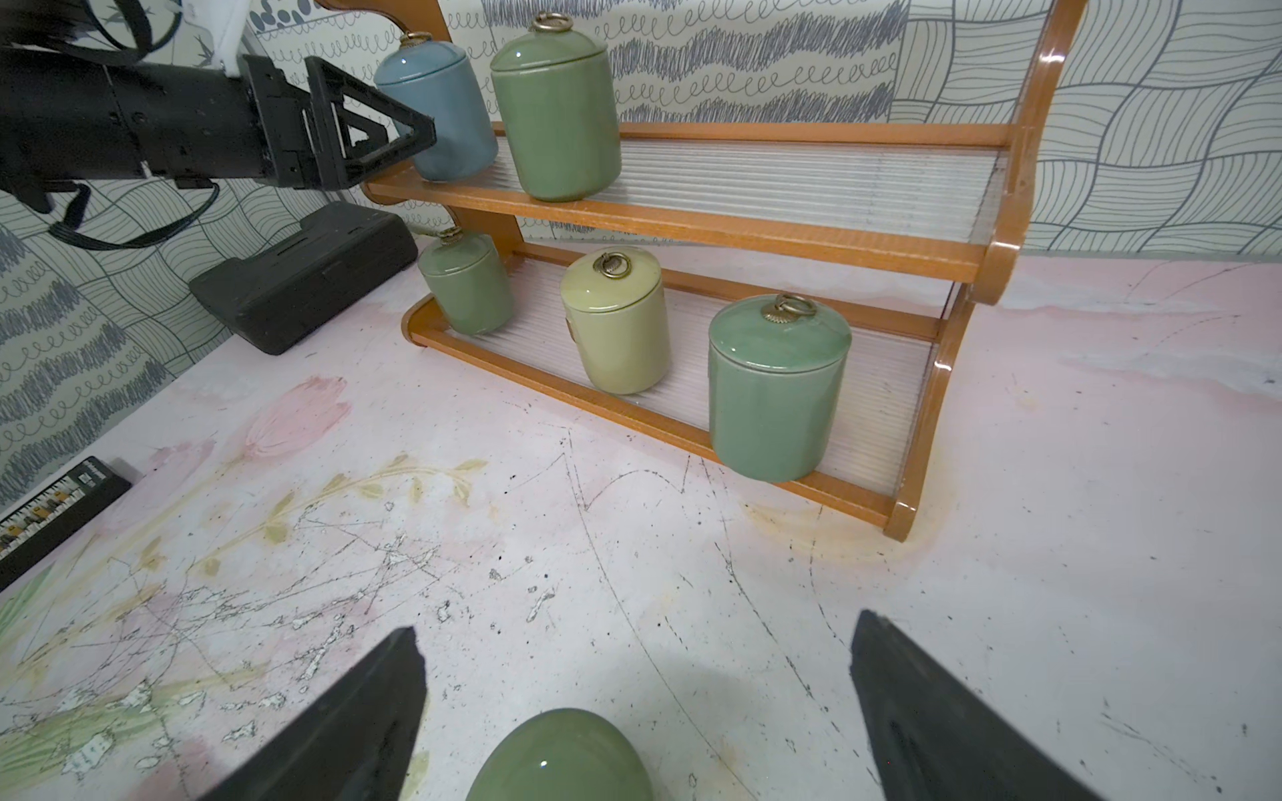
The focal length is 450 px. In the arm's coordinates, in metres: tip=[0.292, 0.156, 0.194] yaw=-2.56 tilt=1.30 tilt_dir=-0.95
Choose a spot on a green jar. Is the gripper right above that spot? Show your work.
Green jar: pixel (549, 71)
Going straight down, the gripper lands at: (698, 798)
Offset right in the image: about -0.040 m
Offset up in the image: about 0.267 m
Image right, in the arm's axes = (cos(yaw), sin(yaw)) = (cos(-2.56), sin(-2.56)) = (-0.836, -0.549)
Image up, in the arm's axes = (-sin(yaw), cos(yaw)) = (0.549, -0.836)
Move = offset right * image right + offset up * image up = -0.040 * (-0.836, -0.549) + 0.267 * (0.549, -0.836) = (0.180, -0.201) m
Target = tip + move = (0.292, 0.156) + (0.180, -0.201) = (0.472, -0.045) m
Distance to move = sqrt(0.180^2 + (-0.201)^2) = 0.270 m
Lined up (within 0.02 m)? 0.270 >= 0.02, so no
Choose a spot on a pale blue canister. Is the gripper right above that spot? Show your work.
Pale blue canister: pixel (424, 76)
Going straight down, the gripper lands at: (698, 798)
Offset right in the image: about -0.150 m
Offset up in the image: about 0.358 m
Image right, in the arm's axes = (cos(yaw), sin(yaw)) = (cos(-2.56), sin(-2.56)) = (-0.836, -0.549)
Image up, in the arm's axes = (-sin(yaw), cos(yaw)) = (0.549, -0.836)
Move = offset right * image right + offset up * image up = -0.150 * (-0.836, -0.549) + 0.358 * (0.549, -0.836) = (0.322, -0.217) m
Target = tip + move = (0.292, 0.156) + (0.322, -0.217) = (0.614, -0.061) m
Distance to move = sqrt(0.322^2 + (-0.217)^2) = 0.388 m
Lined up (within 0.02 m)? 0.388 >= 0.02, so no
